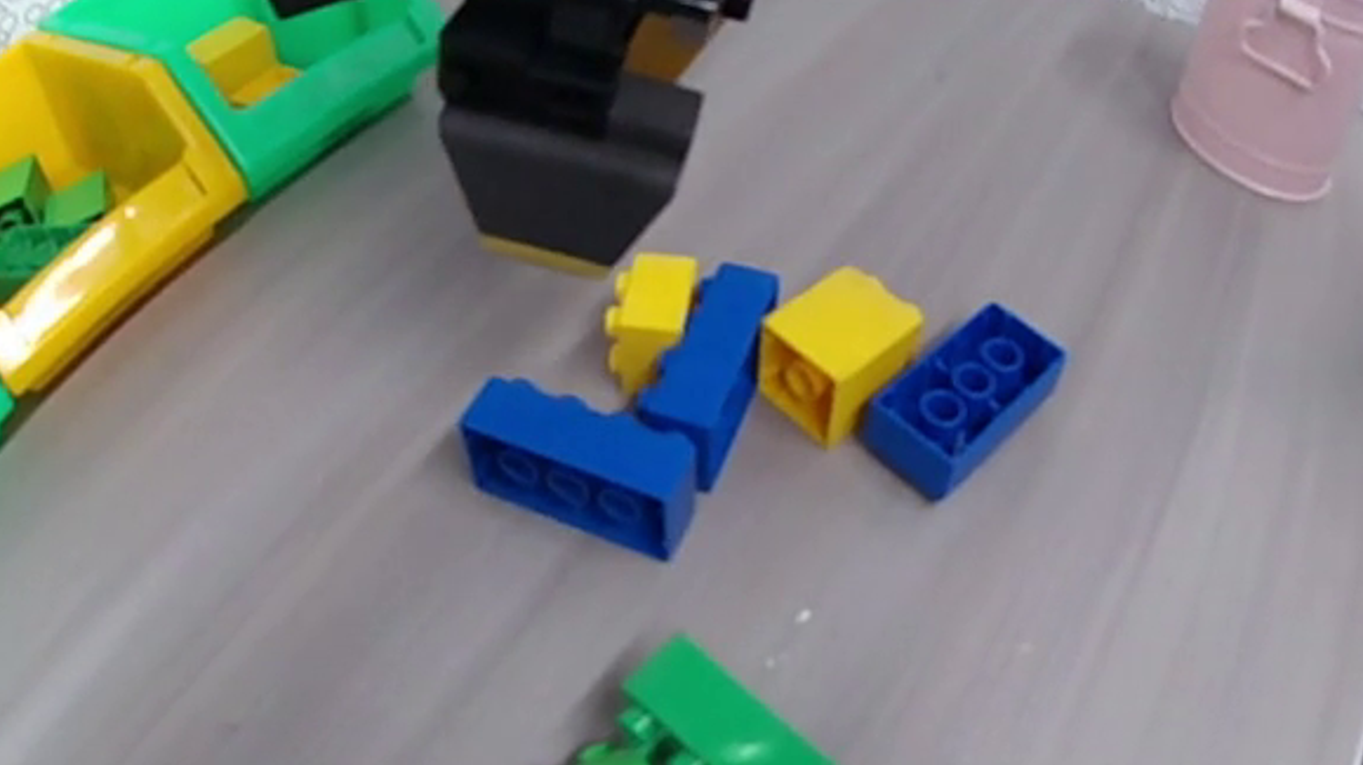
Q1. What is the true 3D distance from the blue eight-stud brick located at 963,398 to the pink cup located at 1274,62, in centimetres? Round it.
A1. 24

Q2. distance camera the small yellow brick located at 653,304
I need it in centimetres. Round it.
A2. 29

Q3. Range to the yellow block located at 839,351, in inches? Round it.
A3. 11

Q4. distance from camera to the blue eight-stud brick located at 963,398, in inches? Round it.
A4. 11

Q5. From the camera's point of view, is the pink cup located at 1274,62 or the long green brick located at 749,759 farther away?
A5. pink cup

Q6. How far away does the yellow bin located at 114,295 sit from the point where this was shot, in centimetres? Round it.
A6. 31

